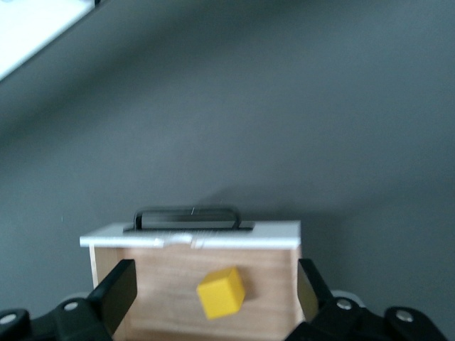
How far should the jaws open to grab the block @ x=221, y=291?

My estimate is 2.7 in.

